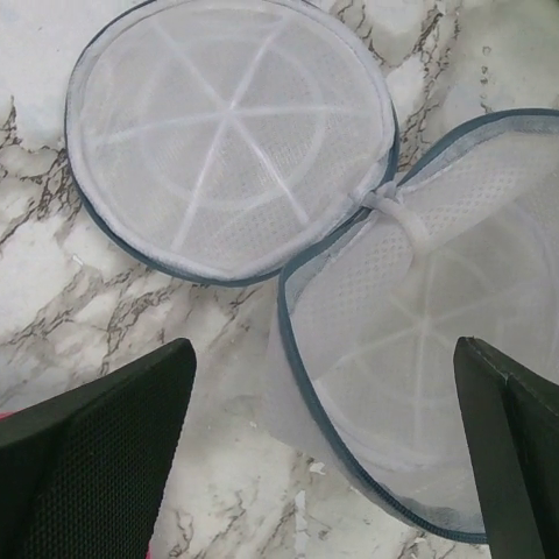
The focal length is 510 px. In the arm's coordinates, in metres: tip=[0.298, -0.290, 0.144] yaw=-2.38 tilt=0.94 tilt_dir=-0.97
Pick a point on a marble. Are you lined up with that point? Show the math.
Marble: pixel (5, 308)
Where the gripper would land if it went straight down: (296, 336)
Gap right in the picture ≈ -0.134 m
Gap up in the picture ≈ 0.012 m
Picture right, in the arm's axes = (cos(yaw), sin(yaw)) = (cos(-2.38), sin(-2.38)) = (-0.724, -0.690)
Picture up, in the arm's axes = (-sin(yaw), cos(yaw)) = (0.690, -0.724)
Move = gap right × picture right + gap up × picture up = -0.134 × (-0.724, -0.690) + 0.012 × (0.690, -0.724) = (0.105, 0.084) m
New position = tip + move = (0.298, -0.290) + (0.105, 0.084) = (0.403, -0.206) m
Distance to move = √(0.105² + 0.084²) = 0.134 m
Lined up (within 0.02 m)? 0.134 ≥ 0.02, so no
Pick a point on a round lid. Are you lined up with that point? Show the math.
Round lid: pixel (232, 121)
Where the gripper would land if it went straight down: (296, 336)
Gap right in the picture ≈ -0.027 m
Gap up in the picture ≈ 0.111 m
Picture right, in the arm's axes = (cos(yaw), sin(yaw)) = (cos(-2.38), sin(-2.38)) = (-0.724, -0.690)
Picture up, in the arm's axes = (-sin(yaw), cos(yaw)) = (0.690, -0.724)
Move = gap right × picture right + gap up × picture up = -0.027 × (-0.724, -0.690) + 0.111 × (0.690, -0.724) = (0.096, -0.062) m
New position = tip + move = (0.298, -0.290) + (0.096, -0.062) = (0.394, -0.352) m
Distance to move = √(0.096² + (-0.062)²) = 0.114 m
Lined up (within 0.02 m)? 0.114 ≥ 0.02, so no
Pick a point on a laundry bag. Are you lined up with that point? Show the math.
Laundry bag: pixel (519, 247)
Where the gripper would land if it went straight down: (296, 336)
Gap right in the picture ≈ 0.142 m
Gap up in the picture ≈ 0.047 m
Picture right, in the arm's axes = (cos(yaw), sin(yaw)) = (cos(-2.38), sin(-2.38)) = (-0.724, -0.690)
Picture up, in the arm's axes = (-sin(yaw), cos(yaw)) = (0.690, -0.724)
Move = gap right × picture right + gap up × picture up = 0.142 × (-0.724, -0.690) + 0.047 × (0.690, -0.724) = (-0.070, -0.132) m
New position = tip + move = (0.298, -0.290) + (-0.070, -0.132) = (0.228, -0.422) m
Distance to move = √((-0.070)² + (-0.132)²) = 0.149 m
Lined up (within 0.02 m)? 0.149 ≥ 0.02, so no
